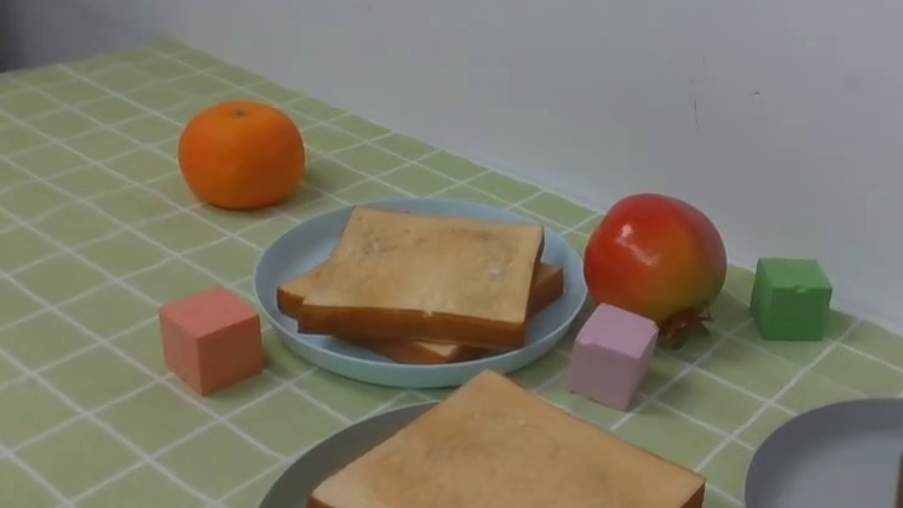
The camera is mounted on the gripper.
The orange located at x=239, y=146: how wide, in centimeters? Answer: I'd say 7.8 cm.
